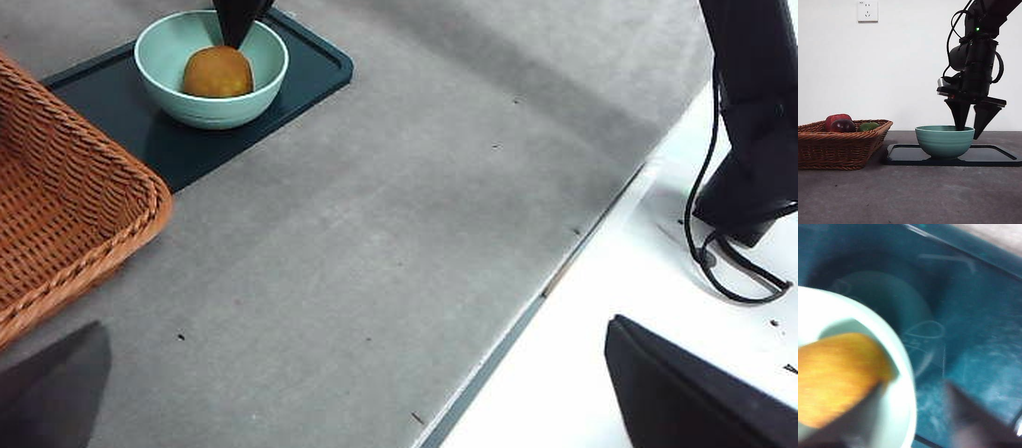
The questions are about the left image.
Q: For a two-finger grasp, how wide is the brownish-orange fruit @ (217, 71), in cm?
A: 5.3
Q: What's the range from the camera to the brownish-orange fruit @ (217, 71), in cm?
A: 53.9
